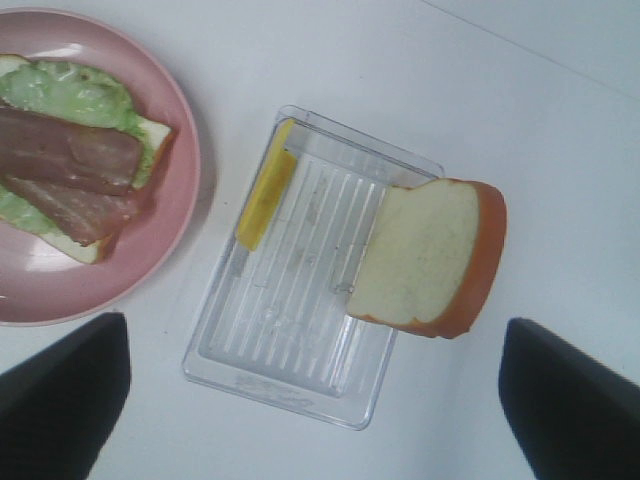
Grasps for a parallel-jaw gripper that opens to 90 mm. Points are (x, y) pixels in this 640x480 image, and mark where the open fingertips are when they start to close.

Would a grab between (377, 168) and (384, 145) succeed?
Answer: No

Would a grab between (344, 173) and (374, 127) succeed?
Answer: Yes

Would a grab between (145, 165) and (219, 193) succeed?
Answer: No

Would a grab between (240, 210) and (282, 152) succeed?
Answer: No

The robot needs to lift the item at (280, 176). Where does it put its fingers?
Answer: [[229, 186], [297, 171]]

